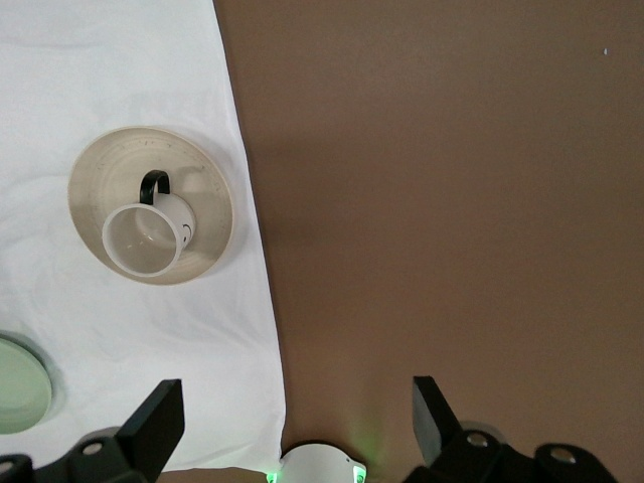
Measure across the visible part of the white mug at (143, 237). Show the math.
True size ≈ 11.5 cm
Edge pixels: (117, 266), (179, 198)
Apparent size = sqrt((179 - 117)^2 + (266 - 198)^2) = 92 px
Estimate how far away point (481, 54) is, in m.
0.490
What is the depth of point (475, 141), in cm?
52.7
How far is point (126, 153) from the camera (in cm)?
52.2
